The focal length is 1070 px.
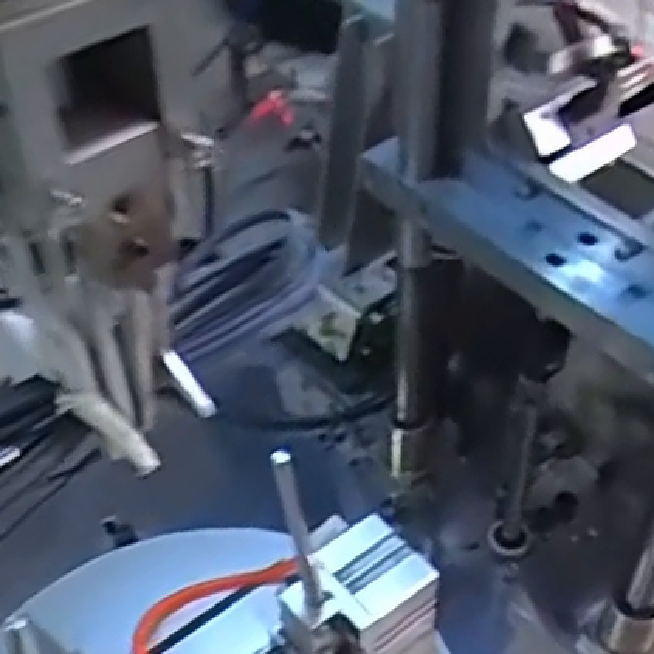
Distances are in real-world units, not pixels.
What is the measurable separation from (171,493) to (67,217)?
1.486 feet

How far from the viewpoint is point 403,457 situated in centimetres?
68.7

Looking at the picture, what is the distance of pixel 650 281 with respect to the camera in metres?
0.473

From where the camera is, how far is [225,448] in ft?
2.308

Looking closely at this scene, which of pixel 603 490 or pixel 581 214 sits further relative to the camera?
pixel 603 490

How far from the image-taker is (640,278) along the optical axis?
1.558ft

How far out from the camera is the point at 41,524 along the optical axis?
0.667 meters

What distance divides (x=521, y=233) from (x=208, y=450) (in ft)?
0.914

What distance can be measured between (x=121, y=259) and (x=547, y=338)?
0.294 metres

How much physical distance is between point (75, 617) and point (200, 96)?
1.714ft

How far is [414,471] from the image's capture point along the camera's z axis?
68.9 cm

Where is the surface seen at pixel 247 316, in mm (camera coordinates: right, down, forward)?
(-26, -3, 365)

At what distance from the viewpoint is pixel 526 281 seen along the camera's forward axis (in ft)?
1.661

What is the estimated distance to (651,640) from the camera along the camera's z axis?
1.863 feet

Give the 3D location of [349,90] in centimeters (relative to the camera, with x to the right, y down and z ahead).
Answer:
(1.5, -13.9, 65.7)

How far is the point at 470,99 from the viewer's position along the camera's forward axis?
509 millimetres

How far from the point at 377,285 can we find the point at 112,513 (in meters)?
0.220

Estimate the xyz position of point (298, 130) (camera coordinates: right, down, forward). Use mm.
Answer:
(-20, -143, 820)

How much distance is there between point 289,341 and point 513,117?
0.985 feet
